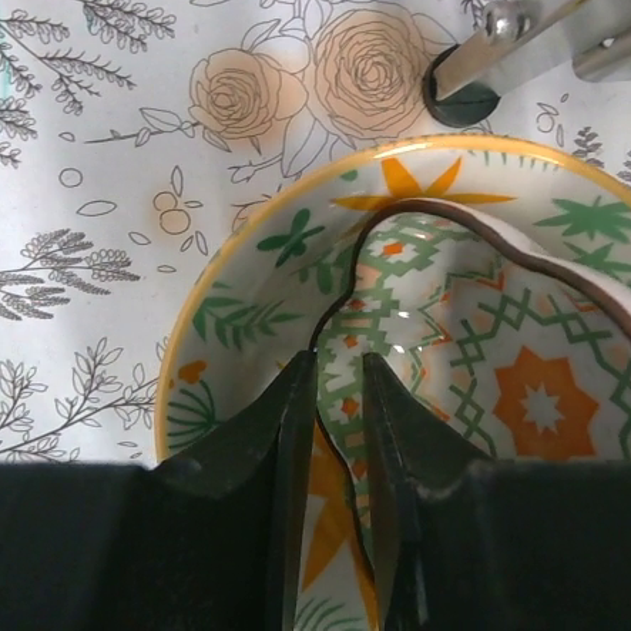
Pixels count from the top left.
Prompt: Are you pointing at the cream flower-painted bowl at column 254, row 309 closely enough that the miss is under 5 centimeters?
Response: yes

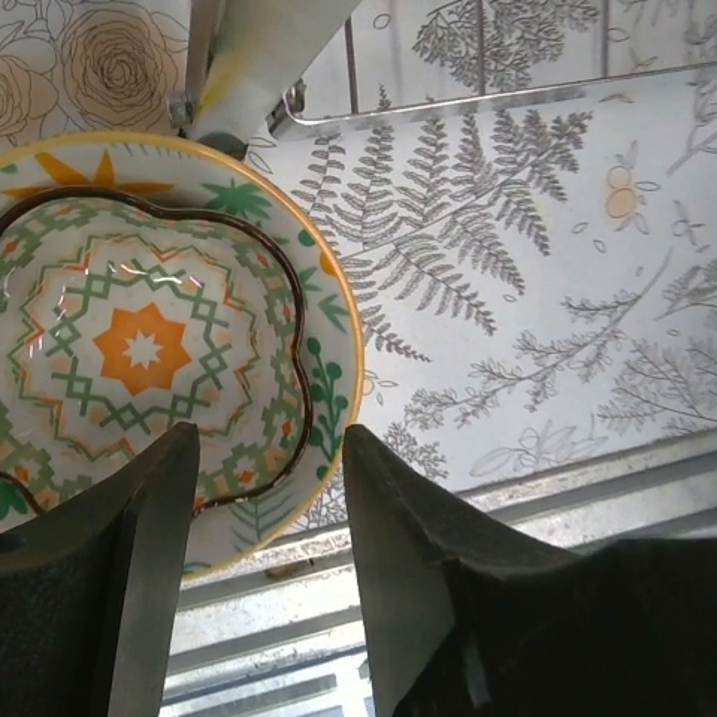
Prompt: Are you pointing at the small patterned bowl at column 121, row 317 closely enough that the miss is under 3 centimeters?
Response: no

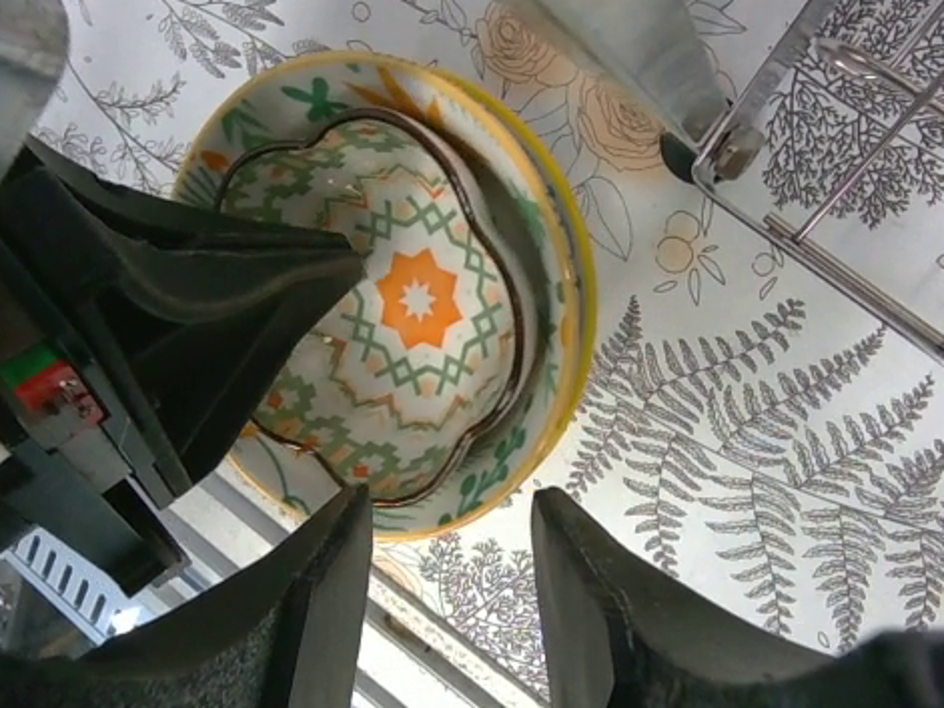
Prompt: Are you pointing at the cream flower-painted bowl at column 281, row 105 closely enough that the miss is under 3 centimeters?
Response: no

